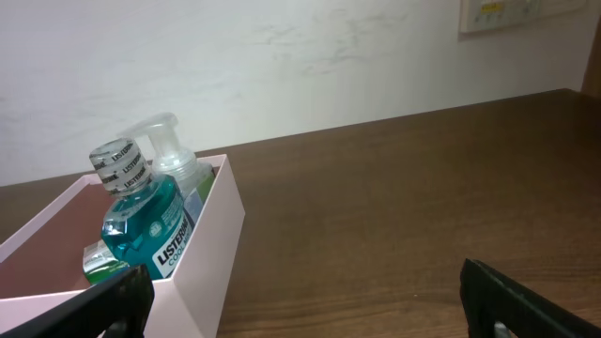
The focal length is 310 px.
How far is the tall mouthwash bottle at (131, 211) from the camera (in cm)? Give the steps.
True span ~ 6.0 cm
Endpoints: (103, 222), (180, 193)
Apparent span = sqrt((180 - 103)**2 + (222 - 193)**2) = 82 px
Depth = focal length * true span / apparent span = 310 * 6.0 / 82 = 22.7 cm
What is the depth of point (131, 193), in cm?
22.5
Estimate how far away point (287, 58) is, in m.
0.562
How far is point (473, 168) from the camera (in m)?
0.427
